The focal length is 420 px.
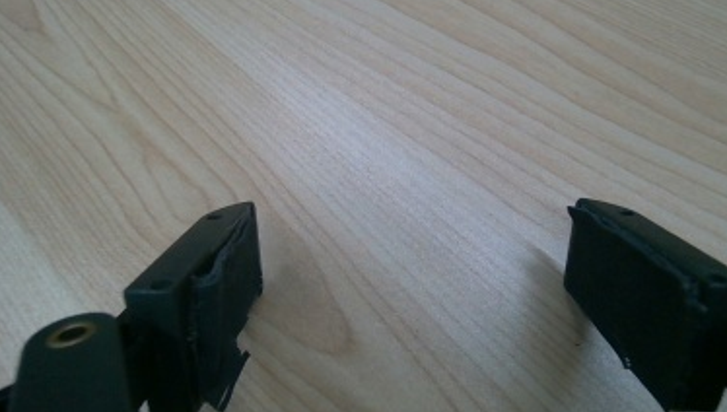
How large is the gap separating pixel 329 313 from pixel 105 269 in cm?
5.8

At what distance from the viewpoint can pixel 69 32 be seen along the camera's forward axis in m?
0.151

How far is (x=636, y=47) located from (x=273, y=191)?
0.431ft

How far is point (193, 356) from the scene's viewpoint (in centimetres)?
6.5

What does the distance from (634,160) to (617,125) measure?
0.042 feet

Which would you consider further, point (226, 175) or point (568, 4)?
point (568, 4)

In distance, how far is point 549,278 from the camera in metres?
0.103

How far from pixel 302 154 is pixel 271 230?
25 millimetres

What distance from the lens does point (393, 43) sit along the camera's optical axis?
0.471 feet

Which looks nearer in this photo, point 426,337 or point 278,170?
point 426,337

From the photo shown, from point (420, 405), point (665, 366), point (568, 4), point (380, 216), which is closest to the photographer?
point (665, 366)

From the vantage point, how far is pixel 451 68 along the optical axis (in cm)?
13.7

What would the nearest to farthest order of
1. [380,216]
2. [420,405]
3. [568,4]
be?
1. [420,405]
2. [380,216]
3. [568,4]

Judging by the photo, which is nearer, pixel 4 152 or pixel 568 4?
pixel 4 152

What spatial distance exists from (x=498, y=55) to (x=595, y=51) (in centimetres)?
3.4

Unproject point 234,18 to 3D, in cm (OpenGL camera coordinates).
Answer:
(-4.7, 6.8, -15.2)

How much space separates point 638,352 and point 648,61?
11.2 centimetres

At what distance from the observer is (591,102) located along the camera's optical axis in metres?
0.129

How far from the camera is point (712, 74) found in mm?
134

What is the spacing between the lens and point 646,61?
137mm

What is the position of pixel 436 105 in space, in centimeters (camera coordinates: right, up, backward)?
(2.3, 3.1, -13.0)

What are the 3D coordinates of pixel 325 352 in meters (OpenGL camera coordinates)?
(-0.009, -0.034, -0.098)

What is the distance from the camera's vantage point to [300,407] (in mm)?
92
